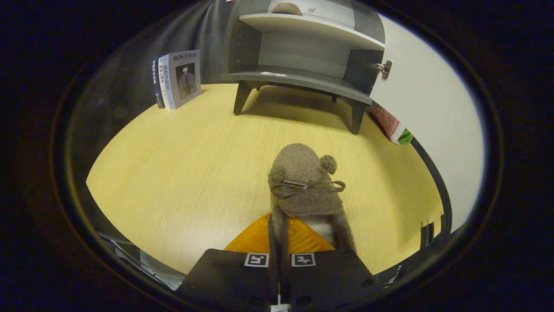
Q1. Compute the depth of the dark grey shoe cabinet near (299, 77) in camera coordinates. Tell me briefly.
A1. Somewhere near 258 mm.

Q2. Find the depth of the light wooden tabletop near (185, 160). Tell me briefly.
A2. Estimated at 207 mm.

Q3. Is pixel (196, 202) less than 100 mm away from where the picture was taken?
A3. Nope.

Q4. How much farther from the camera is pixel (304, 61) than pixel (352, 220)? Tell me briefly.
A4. My estimate is 211 mm.

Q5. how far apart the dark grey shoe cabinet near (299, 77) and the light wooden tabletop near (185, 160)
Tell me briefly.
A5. 296 mm

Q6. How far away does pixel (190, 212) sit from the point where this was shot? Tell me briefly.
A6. It's 146 mm away.

